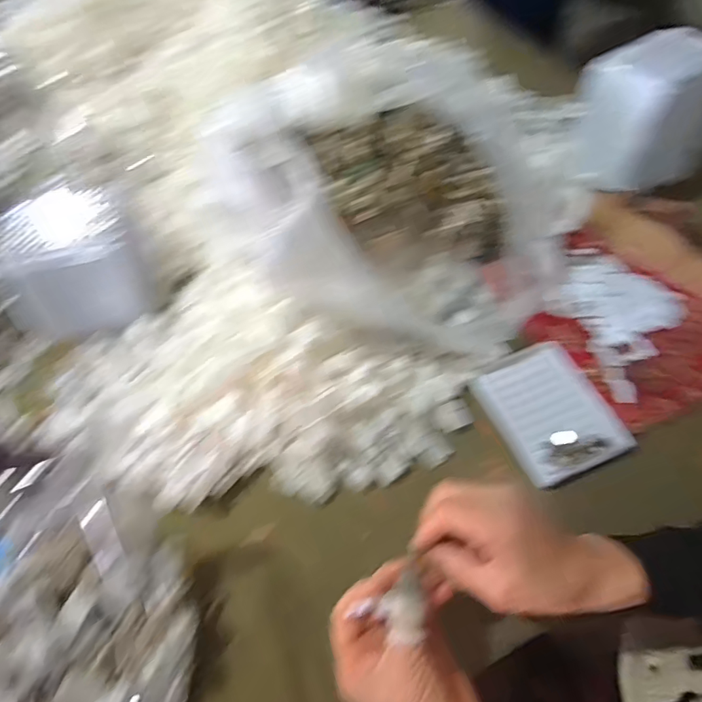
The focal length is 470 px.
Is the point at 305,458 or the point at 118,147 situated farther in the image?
the point at 118,147

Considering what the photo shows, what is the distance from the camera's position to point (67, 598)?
0.35 m

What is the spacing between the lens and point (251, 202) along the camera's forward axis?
0.46 meters

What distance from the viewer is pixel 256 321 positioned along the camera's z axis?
47.8 cm

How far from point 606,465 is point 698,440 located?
127mm

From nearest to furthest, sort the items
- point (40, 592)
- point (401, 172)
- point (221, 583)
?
point (40, 592), point (221, 583), point (401, 172)

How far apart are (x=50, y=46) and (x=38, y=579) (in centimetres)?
104.5

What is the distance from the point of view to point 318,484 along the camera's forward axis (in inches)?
17.65

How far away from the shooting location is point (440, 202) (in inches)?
20.86

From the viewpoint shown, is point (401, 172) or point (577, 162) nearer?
point (401, 172)

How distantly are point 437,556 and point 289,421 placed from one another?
18.6 centimetres

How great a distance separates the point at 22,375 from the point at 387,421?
1.508 ft

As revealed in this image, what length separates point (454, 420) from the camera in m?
0.47

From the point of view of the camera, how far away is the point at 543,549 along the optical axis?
30.3 centimetres

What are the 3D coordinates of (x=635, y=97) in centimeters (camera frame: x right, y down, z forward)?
(32.4, -28.8, 52.3)

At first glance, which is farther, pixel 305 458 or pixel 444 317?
pixel 444 317

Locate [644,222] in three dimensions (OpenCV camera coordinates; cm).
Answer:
(36.2, -15.8, 56.8)

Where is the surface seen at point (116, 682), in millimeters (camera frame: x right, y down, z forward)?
(-166, 235, 348)

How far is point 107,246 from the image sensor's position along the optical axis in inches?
21.08

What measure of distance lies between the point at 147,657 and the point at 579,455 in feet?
1.29

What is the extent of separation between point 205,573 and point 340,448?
15.8 cm

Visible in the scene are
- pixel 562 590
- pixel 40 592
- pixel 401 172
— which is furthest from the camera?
pixel 401 172

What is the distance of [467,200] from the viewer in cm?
52.7
